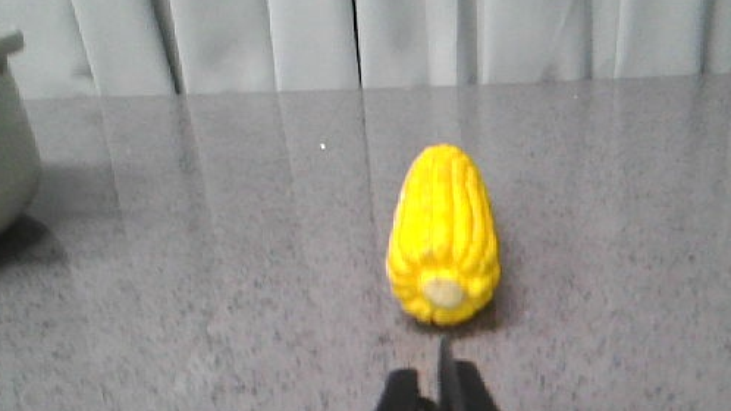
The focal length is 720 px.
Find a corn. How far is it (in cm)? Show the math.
Pixel: (444, 266)
Edges: (389, 240), (494, 229)
Size in the image = sqrt((494 - 389)^2 + (240 - 229)^2) = 106 px
True size: about 4.9 cm
Distance from the camera = focal length * true size / size in the image = 720 * 4.9 / 106 = 33.3 cm
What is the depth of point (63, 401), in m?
0.292
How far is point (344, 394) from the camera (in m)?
0.288
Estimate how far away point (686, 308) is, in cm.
33.4
